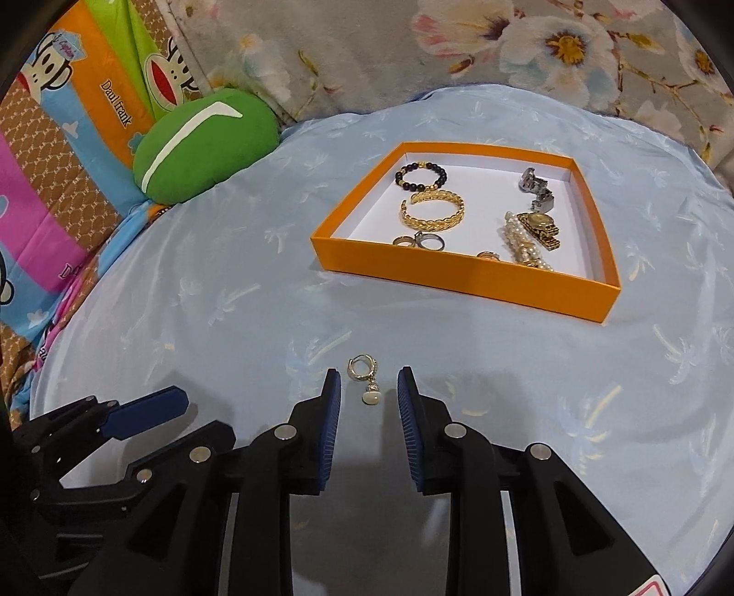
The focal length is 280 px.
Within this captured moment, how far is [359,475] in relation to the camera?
0.118m

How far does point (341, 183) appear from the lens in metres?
0.317

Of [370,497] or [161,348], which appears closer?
[370,497]

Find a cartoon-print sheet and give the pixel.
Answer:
(69, 138)

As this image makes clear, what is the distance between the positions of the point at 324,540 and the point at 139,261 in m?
0.474

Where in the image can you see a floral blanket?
[505,41]

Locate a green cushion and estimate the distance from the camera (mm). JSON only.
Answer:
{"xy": [201, 146], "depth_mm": 443}

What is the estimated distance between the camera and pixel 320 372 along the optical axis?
0.524ft

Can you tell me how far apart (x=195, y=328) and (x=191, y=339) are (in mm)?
12

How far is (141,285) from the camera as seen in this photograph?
0.960 feet

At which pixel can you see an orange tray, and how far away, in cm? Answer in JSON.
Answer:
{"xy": [467, 278], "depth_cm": 16.2}

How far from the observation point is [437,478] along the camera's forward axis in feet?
0.214

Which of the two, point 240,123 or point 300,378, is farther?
point 240,123

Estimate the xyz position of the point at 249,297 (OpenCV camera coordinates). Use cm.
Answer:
(-9.7, -0.9, 21.8)

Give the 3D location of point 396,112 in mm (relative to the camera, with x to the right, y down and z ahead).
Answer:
(49, -354, 421)

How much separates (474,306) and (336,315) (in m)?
0.088

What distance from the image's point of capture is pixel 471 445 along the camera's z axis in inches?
2.79

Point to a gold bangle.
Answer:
[433, 211]

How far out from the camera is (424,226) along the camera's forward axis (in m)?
0.221

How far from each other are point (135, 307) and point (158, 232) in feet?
0.731

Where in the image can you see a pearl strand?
(521, 240)

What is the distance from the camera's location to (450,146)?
28.1 centimetres
